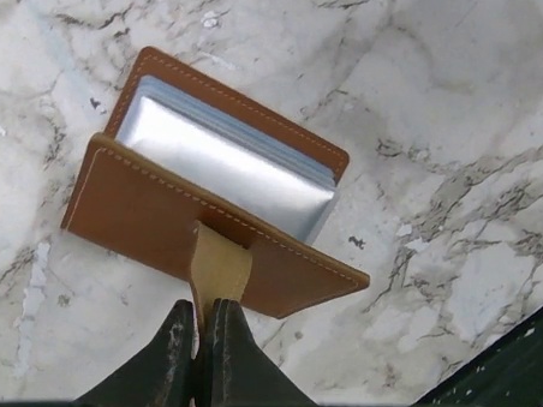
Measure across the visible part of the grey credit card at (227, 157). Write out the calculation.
True span ~ 9.3 cm
Endpoints: (130, 105), (328, 211)
Span in pixels = sqrt((328 - 130)**2 + (211 - 105)**2) = 225 px
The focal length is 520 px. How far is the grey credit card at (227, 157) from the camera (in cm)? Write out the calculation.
Distance from the camera = focal length * true span / span in pixels = 520 * 9.3 / 225 = 21.5 cm
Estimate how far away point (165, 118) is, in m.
0.209
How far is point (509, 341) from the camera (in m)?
0.284
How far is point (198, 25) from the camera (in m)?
0.222
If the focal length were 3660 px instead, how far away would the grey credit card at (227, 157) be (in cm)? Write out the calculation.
Distance from the camera = focal length * true span / span in pixels = 3660 * 9.3 / 225 = 151.3 cm
